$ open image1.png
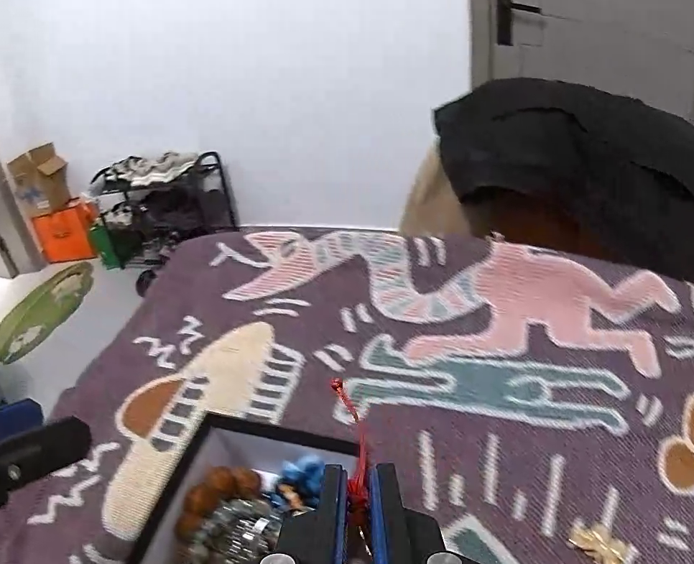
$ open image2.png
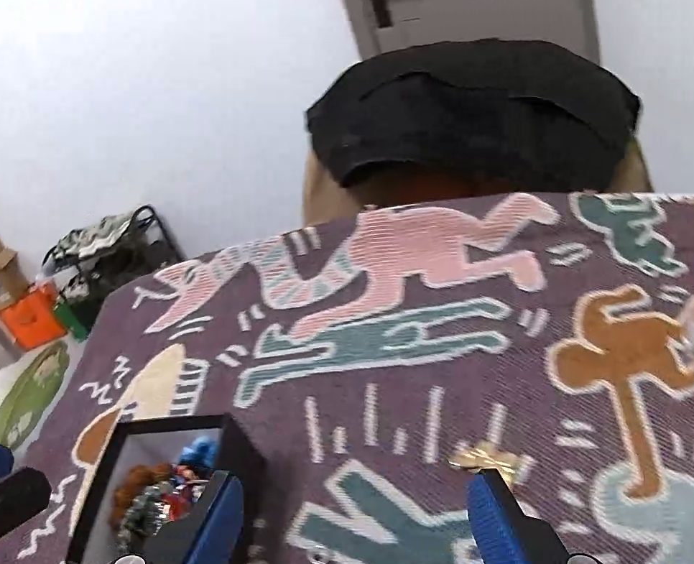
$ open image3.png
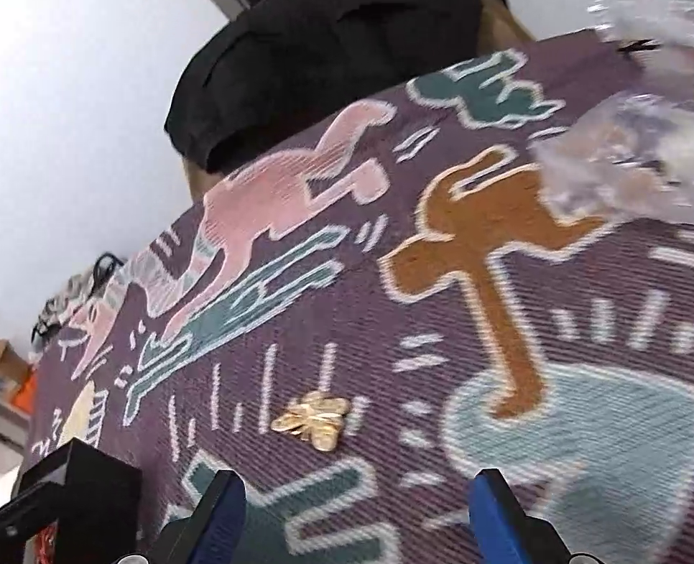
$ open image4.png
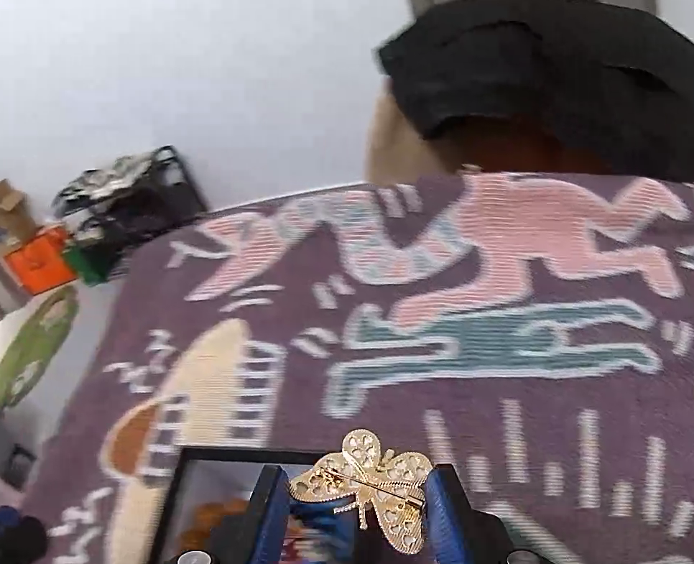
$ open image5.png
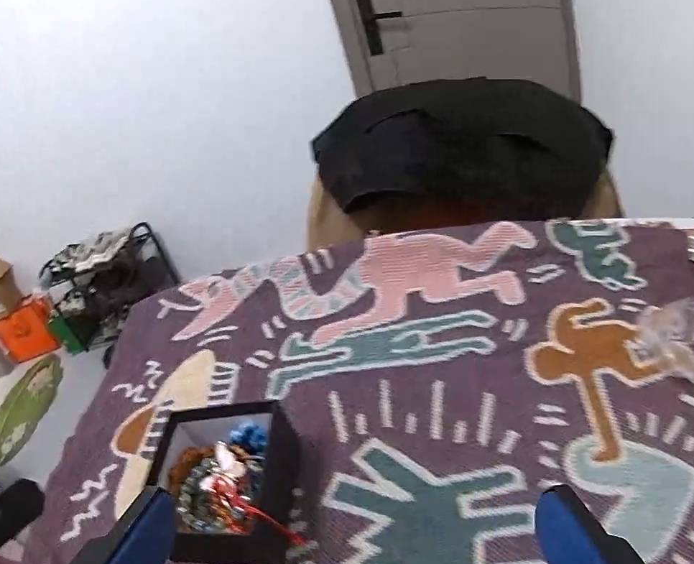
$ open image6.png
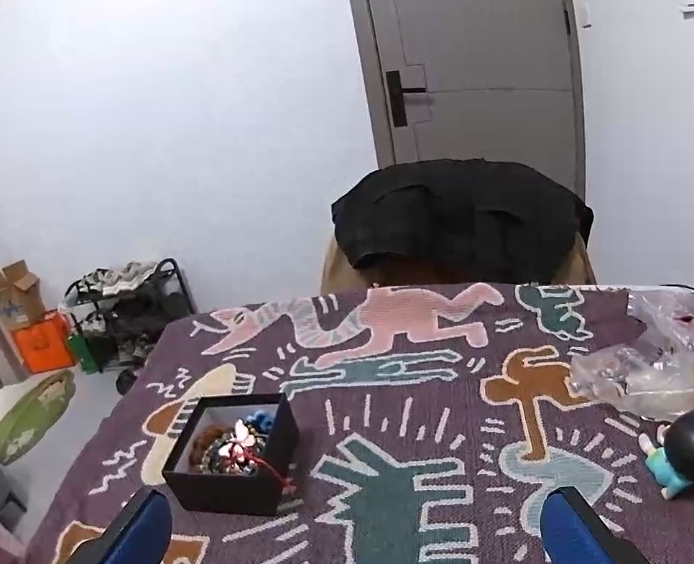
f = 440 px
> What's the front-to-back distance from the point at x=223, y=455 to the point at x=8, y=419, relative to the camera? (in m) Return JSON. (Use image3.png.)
{"value_m": 1.83}
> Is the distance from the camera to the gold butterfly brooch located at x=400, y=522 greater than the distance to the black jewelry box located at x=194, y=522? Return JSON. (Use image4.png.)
{"value": false}
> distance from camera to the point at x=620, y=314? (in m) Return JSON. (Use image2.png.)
{"value_m": 0.31}
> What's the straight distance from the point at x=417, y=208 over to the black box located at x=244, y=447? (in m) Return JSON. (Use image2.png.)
{"value_m": 0.29}
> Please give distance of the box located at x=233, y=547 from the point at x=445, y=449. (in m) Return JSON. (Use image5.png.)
{"value_m": 0.17}
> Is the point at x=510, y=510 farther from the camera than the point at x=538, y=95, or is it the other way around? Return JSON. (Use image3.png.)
{"value": "point at x=538, y=95"}
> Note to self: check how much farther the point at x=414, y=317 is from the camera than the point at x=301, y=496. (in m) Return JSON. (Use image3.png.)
{"value_m": 0.04}
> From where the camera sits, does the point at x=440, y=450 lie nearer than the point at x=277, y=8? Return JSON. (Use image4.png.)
{"value": true}
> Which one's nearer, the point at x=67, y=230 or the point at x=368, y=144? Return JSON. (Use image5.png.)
{"value": "point at x=368, y=144"}
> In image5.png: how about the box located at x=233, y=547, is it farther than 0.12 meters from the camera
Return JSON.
{"value": true}
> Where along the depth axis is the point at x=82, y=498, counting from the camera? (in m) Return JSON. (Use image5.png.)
{"value_m": 0.35}
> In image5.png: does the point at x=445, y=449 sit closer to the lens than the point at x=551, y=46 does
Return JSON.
{"value": true}
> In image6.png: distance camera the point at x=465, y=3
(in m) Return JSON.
{"value_m": 1.46}
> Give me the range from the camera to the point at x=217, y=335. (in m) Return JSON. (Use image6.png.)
{"value_m": 0.69}
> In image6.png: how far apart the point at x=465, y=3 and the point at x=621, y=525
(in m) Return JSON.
{"value_m": 1.78}
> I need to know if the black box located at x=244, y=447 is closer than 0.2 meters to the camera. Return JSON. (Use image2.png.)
{"value": false}
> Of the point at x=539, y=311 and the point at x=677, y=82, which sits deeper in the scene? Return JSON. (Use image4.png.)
{"value": "point at x=677, y=82"}
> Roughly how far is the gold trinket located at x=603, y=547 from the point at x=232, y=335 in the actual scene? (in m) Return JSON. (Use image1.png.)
{"value_m": 0.34}
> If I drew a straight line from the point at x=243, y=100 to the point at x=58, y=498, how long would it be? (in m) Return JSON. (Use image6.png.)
{"value_m": 1.67}
